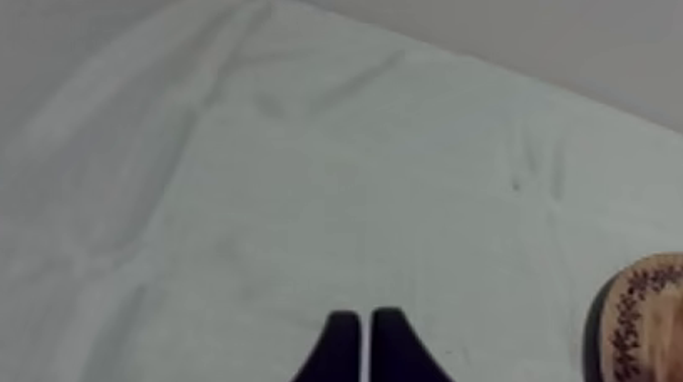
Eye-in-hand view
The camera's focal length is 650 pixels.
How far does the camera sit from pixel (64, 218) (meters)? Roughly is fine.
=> 0.37 m
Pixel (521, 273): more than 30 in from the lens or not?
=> no
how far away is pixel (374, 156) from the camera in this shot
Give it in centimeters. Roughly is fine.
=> 50 cm
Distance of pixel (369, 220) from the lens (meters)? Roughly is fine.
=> 0.44 m
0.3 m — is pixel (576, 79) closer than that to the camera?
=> no
